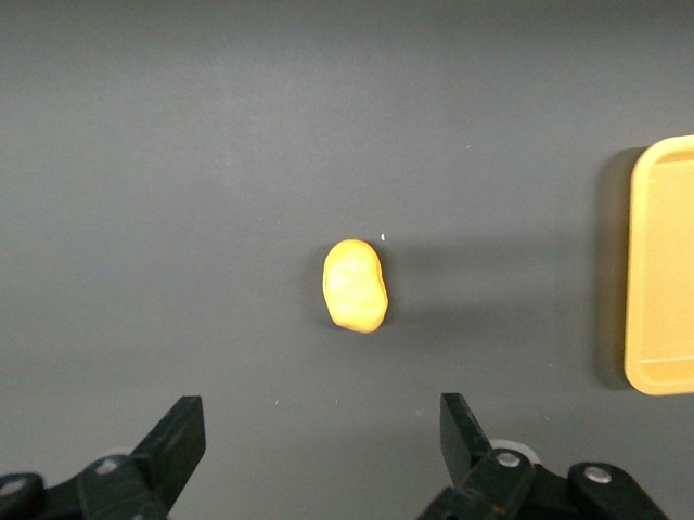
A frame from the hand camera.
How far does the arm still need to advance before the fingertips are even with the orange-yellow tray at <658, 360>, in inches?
11.1 in.
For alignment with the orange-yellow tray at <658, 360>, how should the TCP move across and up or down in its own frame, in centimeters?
Right 34.3 cm, down 6.6 cm.
